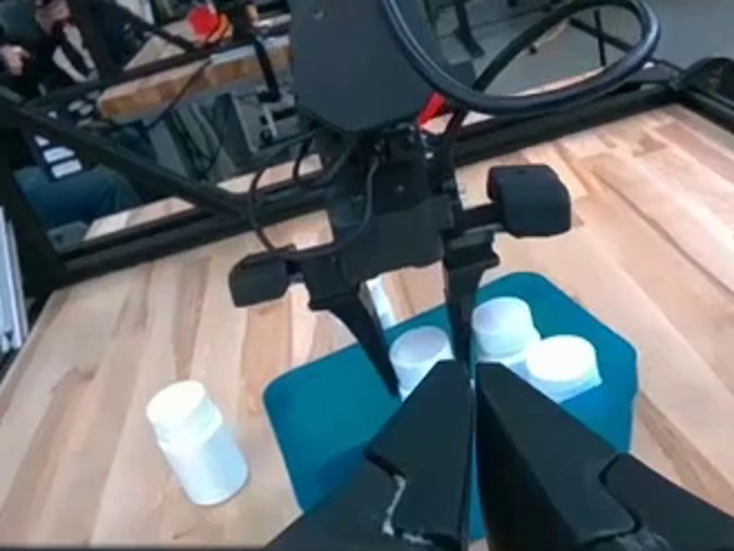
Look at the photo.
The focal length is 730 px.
Checking: how far is point [605, 380] from my camera right now (centimetres)? Format: JSON
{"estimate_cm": 35.9}
Checking: how far is point [197, 351] from my camera right now (centimetres)? Format: JSON
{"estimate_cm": 62.7}
How far is point [155, 295] from me, looking through this camera (centimetres)? Format: JSON
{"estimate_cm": 74.3}
Which of point [59, 204] and point [27, 387] is the camera farther from? Format: JSON
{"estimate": "point [59, 204]"}
